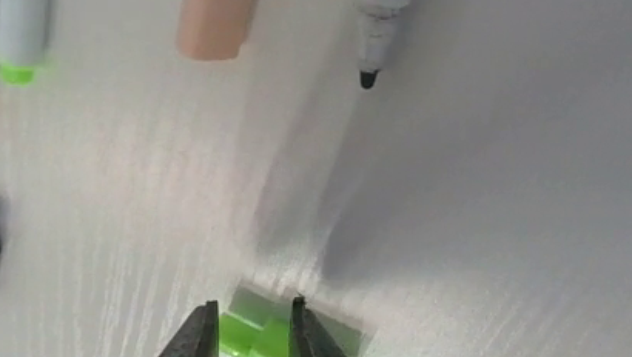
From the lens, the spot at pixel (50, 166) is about 16.2 centimetres away.
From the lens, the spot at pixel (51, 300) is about 18.6 centimetres away.
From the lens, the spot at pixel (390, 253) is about 14.3 centimetres away.
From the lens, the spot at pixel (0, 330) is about 20.1 centimetres away.
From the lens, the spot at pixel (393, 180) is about 13.5 centimetres away.
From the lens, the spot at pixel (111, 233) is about 16.6 centimetres away.
